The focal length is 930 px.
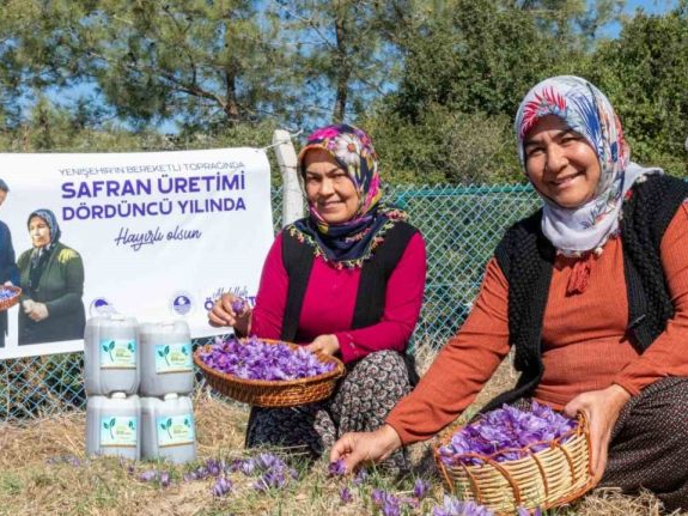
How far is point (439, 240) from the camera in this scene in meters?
6.72

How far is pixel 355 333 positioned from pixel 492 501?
129cm

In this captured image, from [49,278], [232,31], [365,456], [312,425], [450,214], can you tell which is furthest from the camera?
[232,31]

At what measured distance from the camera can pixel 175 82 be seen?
1492cm

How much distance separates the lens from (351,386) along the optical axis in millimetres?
3455

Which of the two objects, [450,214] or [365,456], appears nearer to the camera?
[365,456]

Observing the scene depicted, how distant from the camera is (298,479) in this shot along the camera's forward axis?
8.93 feet

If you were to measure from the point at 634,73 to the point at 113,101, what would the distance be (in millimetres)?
7787

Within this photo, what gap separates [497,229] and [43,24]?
926 cm

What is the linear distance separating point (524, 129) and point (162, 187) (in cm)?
282

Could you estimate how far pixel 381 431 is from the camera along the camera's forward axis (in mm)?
2716

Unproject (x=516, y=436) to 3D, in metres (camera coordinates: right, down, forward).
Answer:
(0.44, 0.45, 2.36)

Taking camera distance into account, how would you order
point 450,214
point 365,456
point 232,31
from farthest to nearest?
point 232,31 → point 450,214 → point 365,456

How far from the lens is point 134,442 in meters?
4.07

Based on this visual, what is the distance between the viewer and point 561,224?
281cm

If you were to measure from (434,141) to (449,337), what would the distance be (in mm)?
6138

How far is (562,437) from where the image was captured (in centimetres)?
228

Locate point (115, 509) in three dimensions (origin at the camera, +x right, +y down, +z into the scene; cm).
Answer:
(-62, 68, 252)

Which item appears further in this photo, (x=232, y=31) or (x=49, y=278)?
(x=232, y=31)

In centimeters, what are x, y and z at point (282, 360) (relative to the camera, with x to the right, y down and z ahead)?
(-21, 35, 318)

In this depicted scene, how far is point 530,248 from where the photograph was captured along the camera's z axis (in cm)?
294

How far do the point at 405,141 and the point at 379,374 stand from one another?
9.26m

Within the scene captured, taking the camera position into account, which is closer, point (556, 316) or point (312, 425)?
point (556, 316)
